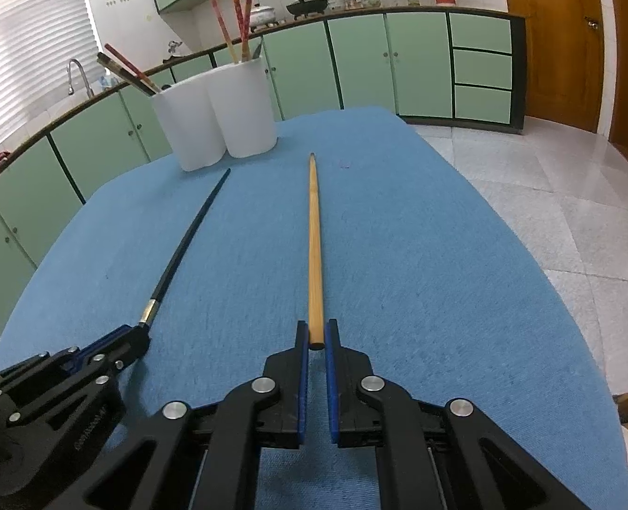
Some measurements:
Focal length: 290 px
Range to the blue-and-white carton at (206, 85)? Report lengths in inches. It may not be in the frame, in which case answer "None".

None

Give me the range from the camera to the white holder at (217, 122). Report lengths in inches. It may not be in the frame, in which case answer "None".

12.8 in

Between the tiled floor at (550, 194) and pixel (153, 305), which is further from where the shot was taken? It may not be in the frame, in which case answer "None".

the tiled floor at (550, 194)

